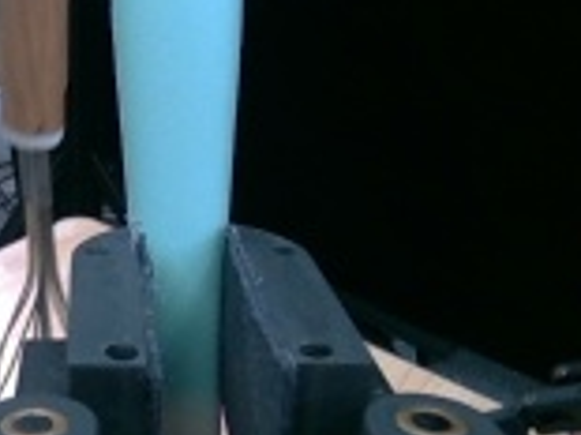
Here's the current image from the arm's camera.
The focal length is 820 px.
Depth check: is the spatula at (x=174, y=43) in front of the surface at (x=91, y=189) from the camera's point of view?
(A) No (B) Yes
B
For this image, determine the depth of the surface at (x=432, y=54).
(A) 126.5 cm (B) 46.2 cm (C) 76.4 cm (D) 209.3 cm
A
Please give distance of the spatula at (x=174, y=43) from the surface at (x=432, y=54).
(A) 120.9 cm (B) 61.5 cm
A
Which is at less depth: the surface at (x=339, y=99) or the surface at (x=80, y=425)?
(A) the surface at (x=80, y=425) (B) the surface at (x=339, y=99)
A
